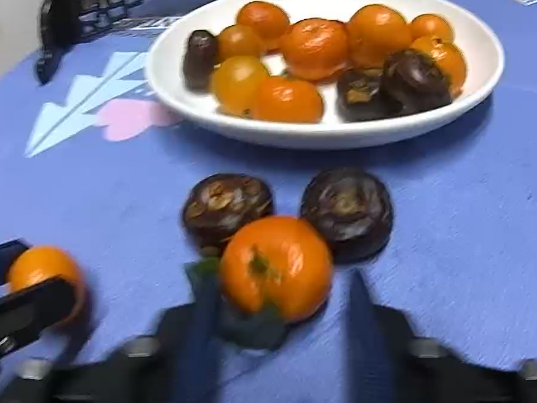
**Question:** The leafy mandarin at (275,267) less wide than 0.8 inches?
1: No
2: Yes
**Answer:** 1

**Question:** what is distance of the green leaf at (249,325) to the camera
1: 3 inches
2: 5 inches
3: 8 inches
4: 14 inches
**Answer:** 2

